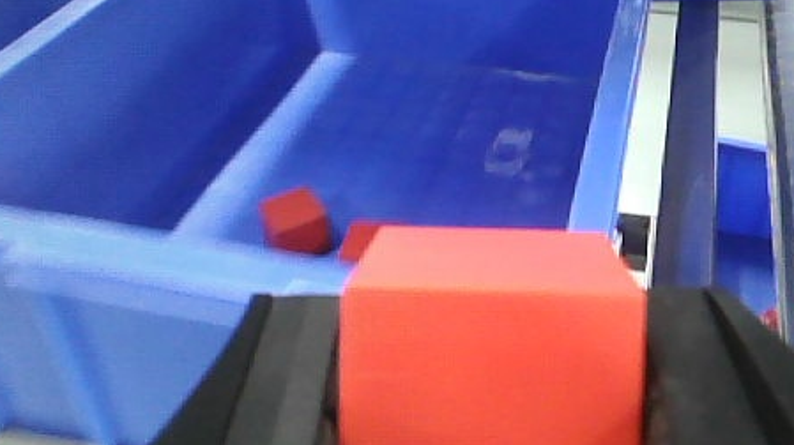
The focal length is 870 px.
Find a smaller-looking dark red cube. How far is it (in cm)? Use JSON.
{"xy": [297, 225], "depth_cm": 57.4}
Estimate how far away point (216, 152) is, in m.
0.68
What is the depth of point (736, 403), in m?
0.09
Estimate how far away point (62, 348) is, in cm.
40.3
